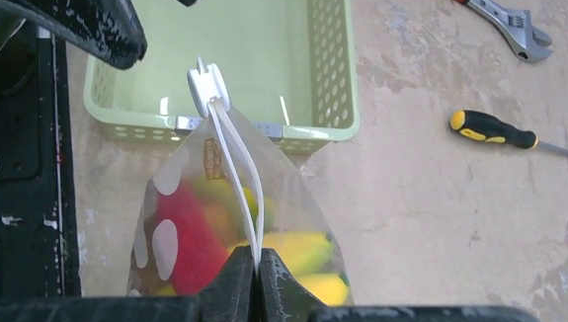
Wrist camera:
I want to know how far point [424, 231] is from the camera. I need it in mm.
About 429mm
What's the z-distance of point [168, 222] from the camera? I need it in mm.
About 207mm
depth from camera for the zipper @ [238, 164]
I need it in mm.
About 135mm
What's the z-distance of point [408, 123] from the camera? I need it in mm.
About 463mm
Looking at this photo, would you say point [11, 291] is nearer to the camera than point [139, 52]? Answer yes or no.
No
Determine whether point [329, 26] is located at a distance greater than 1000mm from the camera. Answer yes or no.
No
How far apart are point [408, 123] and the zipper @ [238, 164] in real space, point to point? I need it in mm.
About 361mm
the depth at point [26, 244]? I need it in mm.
About 324mm
